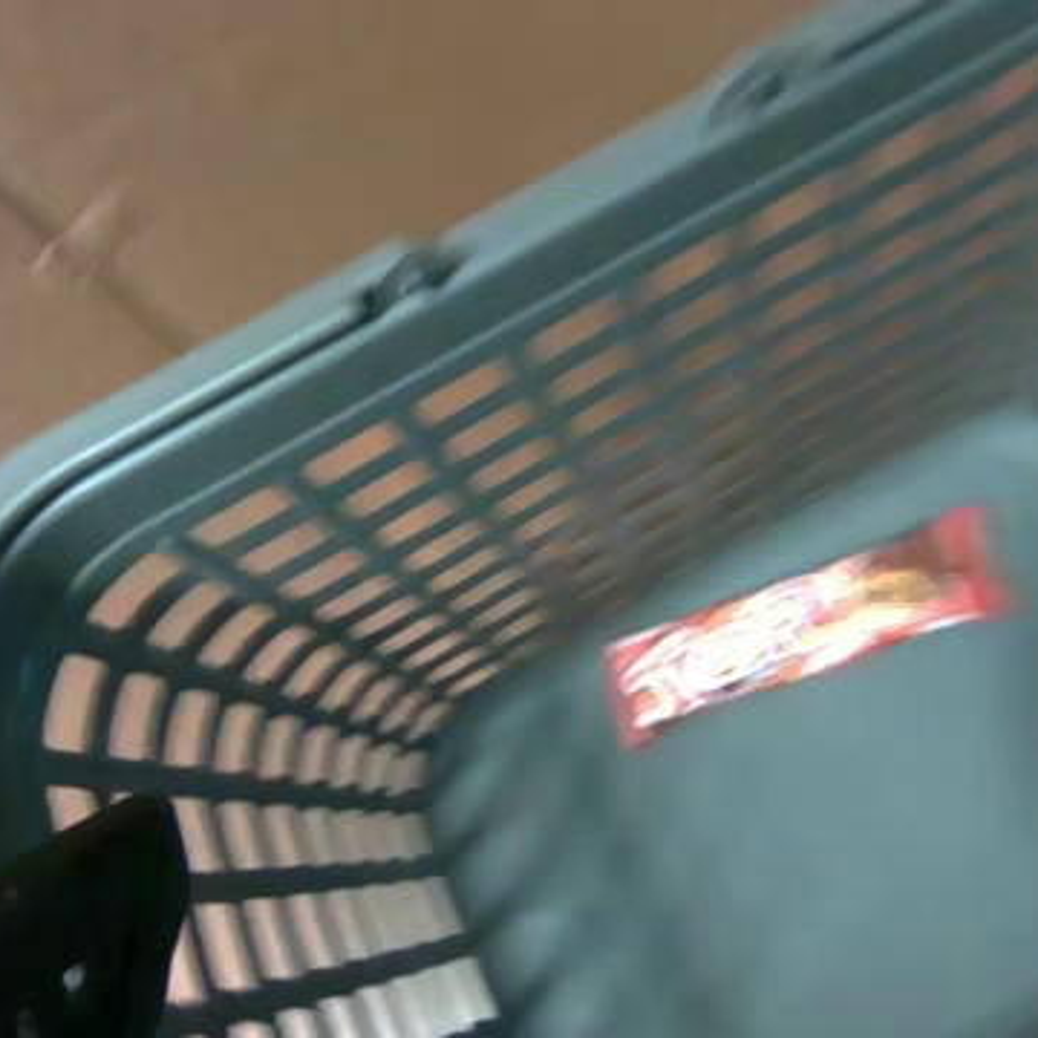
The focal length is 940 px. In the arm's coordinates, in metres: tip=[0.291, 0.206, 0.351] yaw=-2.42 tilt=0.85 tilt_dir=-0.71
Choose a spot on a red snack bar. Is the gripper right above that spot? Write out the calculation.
Red snack bar: pixel (915, 586)
Spot straight below the gripper: (738, 891)
Gap right in the picture ≈ 0.085 m
Gap up in the picture ≈ 0.128 m
Picture right, in the arm's axes = (cos(yaw), sin(yaw)) = (cos(-2.42), sin(-2.42)) = (-0.751, -0.661)
Picture up, in the arm's axes = (-sin(yaw), cos(yaw)) = (0.661, -0.751)
Move = gap right × picture right + gap up × picture up = 0.085 × (-0.751, -0.661) + 0.128 × (0.661, -0.751) = (0.021, -0.152) m
Goal = tip + move = (0.291, 0.206) + (0.021, -0.152) = (0.312, 0.054) m
Length of the move = √(0.021² + (-0.152)²) = 0.153 m
Lined up (within 0.02 m)? 0.153 ≥ 0.02, so no
